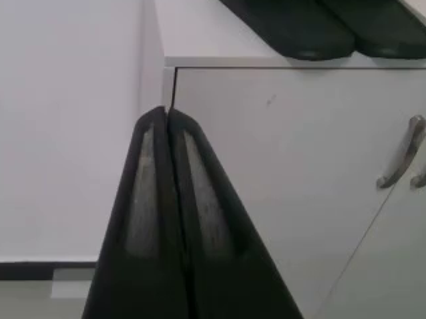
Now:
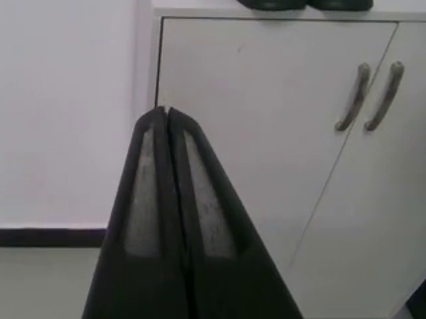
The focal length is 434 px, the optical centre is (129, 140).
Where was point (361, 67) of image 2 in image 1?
[413, 119]
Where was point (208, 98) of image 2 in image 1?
[230, 155]
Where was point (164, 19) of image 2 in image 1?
[179, 69]
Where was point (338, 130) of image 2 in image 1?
[381, 186]
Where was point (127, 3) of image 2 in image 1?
[130, 27]
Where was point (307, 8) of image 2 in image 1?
[354, 55]
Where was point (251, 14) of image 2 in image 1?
[285, 62]
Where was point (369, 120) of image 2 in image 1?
[417, 176]
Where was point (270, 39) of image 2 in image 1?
[307, 90]
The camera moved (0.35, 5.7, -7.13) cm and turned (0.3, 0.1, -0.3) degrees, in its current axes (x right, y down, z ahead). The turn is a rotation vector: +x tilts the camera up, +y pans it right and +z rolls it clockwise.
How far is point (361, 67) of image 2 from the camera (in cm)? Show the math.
Same point in image 1: (413, 119)
Lens distortion: too large to triangulate
Estimated depth ≈ 41.3 cm
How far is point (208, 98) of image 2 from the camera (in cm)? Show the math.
Same point in image 1: (230, 155)
Lens distortion: small
Without the rotation = (230, 155) rotated by (-0.3, -0.1, 0.3) degrees = (229, 158)
Disparity in y = 158 - 98 = 60 px
Pixels from centre = 158 - 140 = 18 px
Depth = (focal length * move down - pixels from centre * move ahead) / disparity = (434 * 5.7 - 18 * (-7.13)) / 60 = (2473.8 - (-128.34)) / 60 = 2602.14 / 60 = 43.4 cm
